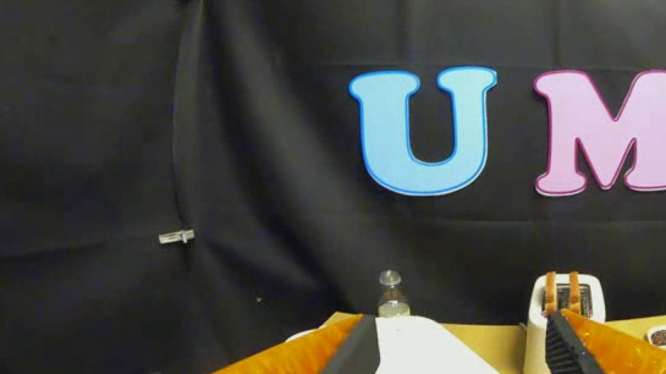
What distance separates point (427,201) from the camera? 33.2 inches
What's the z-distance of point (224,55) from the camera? 38.5 inches
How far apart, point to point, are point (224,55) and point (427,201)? 26.7 inches
